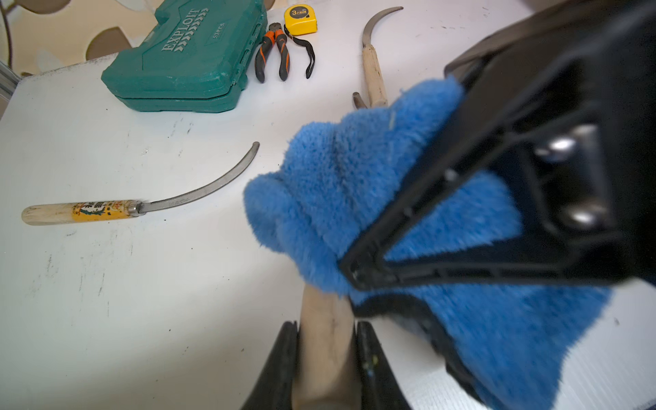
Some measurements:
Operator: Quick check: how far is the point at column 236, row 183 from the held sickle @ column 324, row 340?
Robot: 251 mm
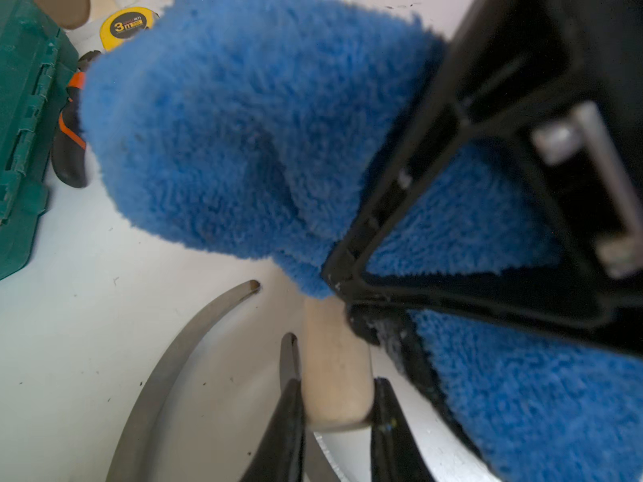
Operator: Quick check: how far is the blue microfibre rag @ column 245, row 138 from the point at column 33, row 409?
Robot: 231 mm
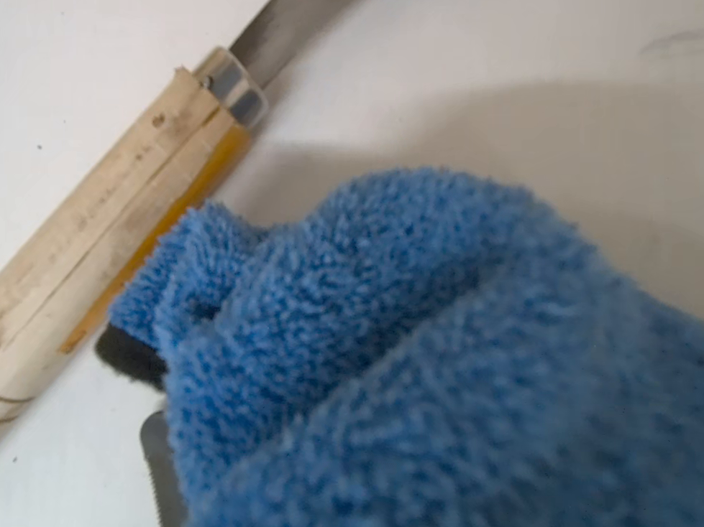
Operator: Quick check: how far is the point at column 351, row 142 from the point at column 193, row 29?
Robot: 53 mm
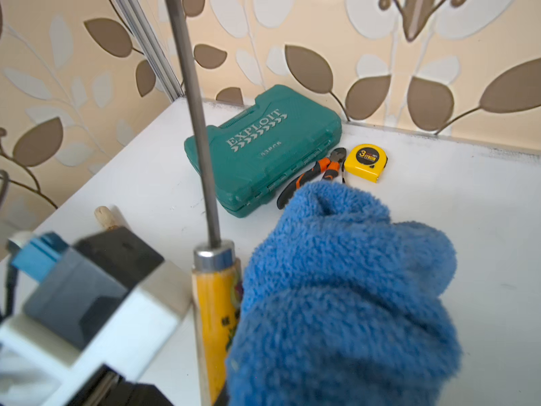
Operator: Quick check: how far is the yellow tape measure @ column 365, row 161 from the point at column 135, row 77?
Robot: 616 mm
